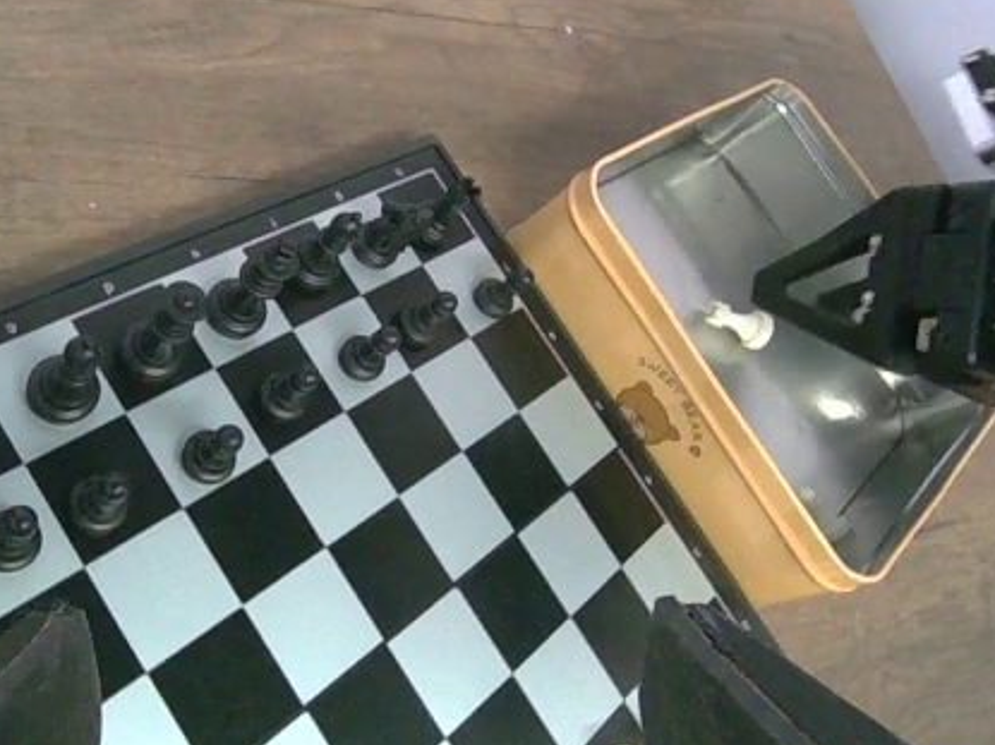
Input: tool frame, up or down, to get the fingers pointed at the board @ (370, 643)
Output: The gripper should go down.
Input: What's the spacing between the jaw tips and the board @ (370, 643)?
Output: 18.7 centimeters away.
